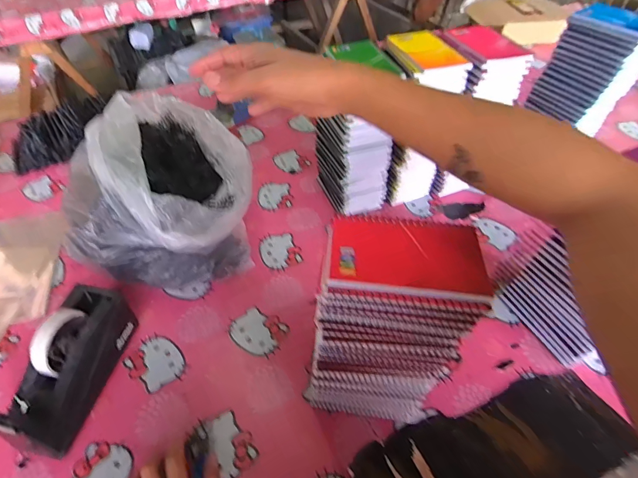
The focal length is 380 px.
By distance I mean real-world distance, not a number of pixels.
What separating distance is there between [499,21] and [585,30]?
76.8cm

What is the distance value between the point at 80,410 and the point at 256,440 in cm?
23.6

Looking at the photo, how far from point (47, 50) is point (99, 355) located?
1838mm

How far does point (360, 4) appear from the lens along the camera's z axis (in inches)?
91.24

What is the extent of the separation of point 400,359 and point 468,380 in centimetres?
23.4

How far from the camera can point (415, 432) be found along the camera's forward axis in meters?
0.510

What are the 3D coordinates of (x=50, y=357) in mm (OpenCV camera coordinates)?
(-340, 151, 445)

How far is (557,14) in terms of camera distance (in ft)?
4.624

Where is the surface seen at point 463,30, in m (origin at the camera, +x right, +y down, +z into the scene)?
(0.248, -0.365, 0.682)

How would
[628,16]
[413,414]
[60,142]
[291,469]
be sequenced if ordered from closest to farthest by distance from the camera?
[291,469] → [413,414] → [628,16] → [60,142]

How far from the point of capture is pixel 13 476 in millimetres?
432

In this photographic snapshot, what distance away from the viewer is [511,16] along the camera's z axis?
140.5 cm

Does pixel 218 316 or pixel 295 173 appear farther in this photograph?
pixel 295 173

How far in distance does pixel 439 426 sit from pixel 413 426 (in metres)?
0.034

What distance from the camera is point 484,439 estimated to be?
51.5 cm

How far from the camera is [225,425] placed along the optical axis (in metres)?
0.493

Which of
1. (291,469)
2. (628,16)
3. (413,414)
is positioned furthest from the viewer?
(628,16)

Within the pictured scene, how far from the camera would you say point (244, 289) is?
2.090 ft

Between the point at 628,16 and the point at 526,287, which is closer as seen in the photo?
the point at 526,287

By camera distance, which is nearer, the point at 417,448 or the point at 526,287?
the point at 417,448

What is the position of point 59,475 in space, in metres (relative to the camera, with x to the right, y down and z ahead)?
(-0.324, 0.295, 0.439)

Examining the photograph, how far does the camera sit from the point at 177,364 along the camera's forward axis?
21.32 inches

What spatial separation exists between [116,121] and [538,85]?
864mm
